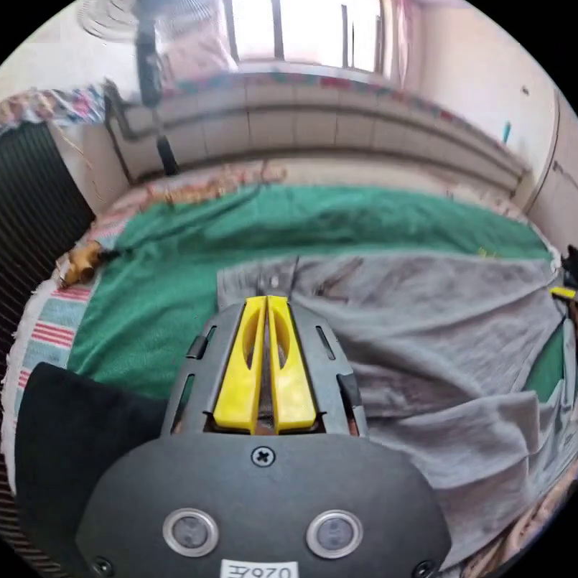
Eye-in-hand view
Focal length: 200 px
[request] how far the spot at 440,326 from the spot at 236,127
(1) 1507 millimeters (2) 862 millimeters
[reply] (1)
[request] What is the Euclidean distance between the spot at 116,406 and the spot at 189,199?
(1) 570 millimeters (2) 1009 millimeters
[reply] (1)
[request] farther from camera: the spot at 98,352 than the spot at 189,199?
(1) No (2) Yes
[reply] (1)
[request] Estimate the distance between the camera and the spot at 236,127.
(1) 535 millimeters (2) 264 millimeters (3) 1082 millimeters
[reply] (3)
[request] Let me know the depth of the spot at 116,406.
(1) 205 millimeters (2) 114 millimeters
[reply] (1)
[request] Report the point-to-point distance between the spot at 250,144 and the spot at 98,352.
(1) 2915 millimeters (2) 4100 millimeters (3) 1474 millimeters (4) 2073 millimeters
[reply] (3)
